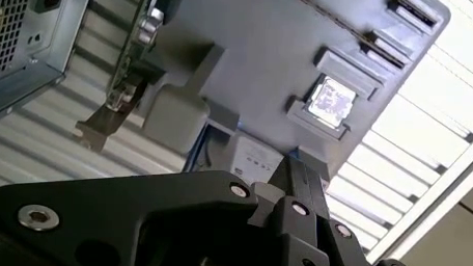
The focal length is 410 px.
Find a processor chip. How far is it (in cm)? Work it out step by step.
Position in the image: (332, 101)
Opposite edges: (320, 120), (342, 84)
Size in the image = √((342 − 320)² + (120 − 84)²) = 42 px
Actual size ≈ 3.4 cm
Depth = focal length × actual size ÷ size in the image = 410 × 3.4 ÷ 42 = 33.2 cm
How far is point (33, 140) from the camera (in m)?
0.382
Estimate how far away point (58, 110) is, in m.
0.367
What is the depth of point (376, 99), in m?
0.347
